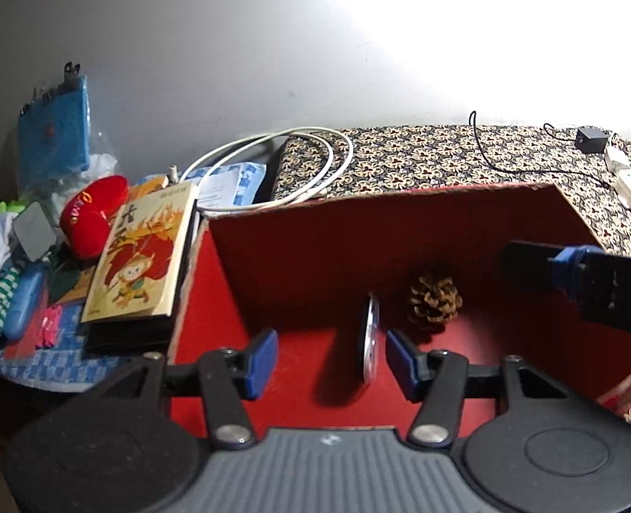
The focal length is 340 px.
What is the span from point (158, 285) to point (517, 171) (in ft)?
1.660

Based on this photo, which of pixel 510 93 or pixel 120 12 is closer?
pixel 120 12

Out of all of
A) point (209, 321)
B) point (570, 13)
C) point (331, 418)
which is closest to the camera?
point (209, 321)

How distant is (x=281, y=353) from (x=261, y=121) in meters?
0.434

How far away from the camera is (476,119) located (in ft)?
1.761

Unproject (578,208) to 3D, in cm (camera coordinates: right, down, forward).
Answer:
(37.1, -6.8, 36.4)

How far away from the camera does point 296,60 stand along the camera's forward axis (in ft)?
1.597

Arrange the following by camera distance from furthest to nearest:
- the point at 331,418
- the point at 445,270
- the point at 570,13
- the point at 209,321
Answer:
the point at 570,13, the point at 445,270, the point at 331,418, the point at 209,321

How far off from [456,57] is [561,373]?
19.74 inches

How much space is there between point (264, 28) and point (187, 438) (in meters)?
0.561

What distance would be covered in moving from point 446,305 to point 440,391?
0.202 m

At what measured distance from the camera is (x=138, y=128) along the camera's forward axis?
558 millimetres

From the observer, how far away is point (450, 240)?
0.260m

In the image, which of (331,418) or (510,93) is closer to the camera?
(331,418)

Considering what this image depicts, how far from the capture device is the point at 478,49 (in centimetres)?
44.2

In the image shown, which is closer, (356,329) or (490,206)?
(490,206)

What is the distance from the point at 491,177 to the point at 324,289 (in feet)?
1.032

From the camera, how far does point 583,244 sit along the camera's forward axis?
190 millimetres

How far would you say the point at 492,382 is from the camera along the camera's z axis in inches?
3.38

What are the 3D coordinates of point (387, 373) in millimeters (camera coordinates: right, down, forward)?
(59, 98, 265)

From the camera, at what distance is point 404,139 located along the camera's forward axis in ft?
1.705

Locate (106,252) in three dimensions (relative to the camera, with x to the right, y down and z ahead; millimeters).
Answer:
(-287, -4, 396)

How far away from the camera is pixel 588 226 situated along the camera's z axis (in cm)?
18.2
